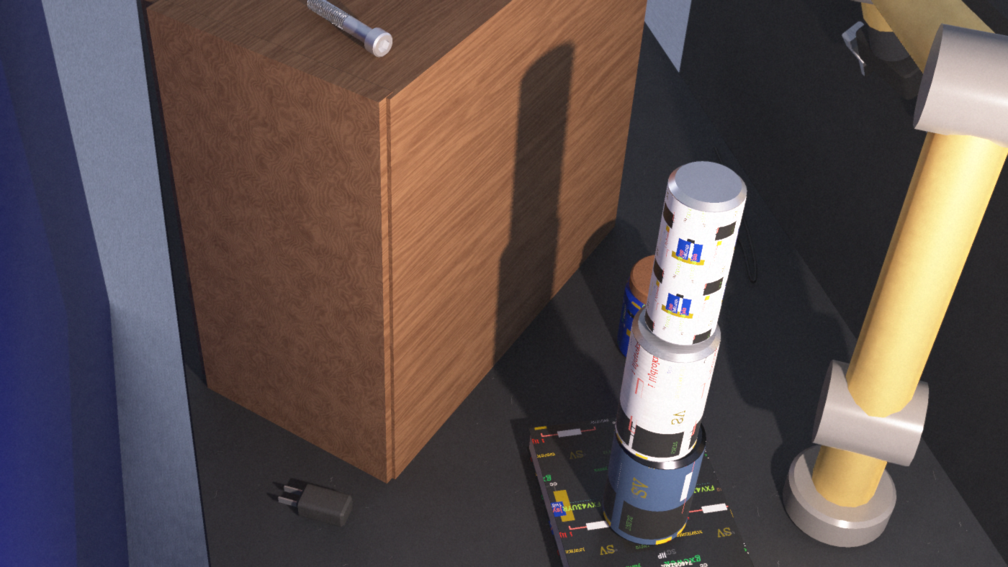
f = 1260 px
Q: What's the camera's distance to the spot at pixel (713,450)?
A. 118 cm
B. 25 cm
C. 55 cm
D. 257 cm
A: A. 118 cm
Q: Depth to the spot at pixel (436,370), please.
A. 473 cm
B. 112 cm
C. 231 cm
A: B. 112 cm
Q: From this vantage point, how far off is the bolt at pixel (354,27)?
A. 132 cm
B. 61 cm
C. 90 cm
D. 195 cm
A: C. 90 cm
